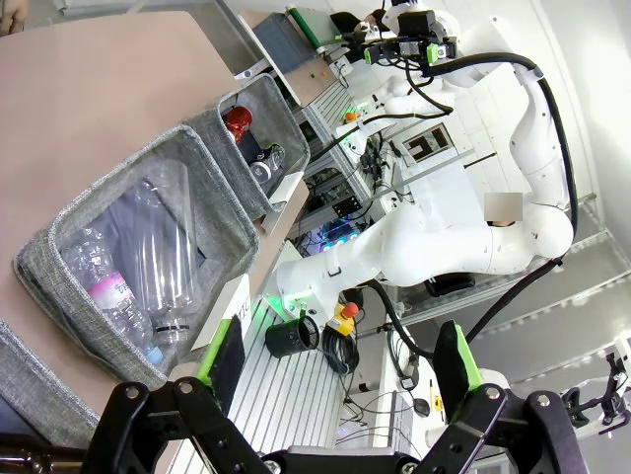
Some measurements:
**Question:** Please compare the spot at column 316, row 372 and the silver can at column 269, row 164 and say which is nearer to the camera. Tell me briefly.
**Answer:** The silver can at column 269, row 164, I think.

**Question:** Identify whichever of the spot at column 618, row 144 and the spot at column 408, row 239 lies farther from the camera. Tell me briefly.
**Answer:** That's the spot at column 618, row 144.

**Question:** What's the z-distance of the spot at column 362, row 207 from the camera? Tell me briefly.
**Answer:** I'd estimate 2.05 meters.

**Question:** Which is closest to the camera between the spot at column 320, row 236 and the spot at column 201, row 254? Tell me briefly.
**Answer:** The spot at column 201, row 254 is closer.

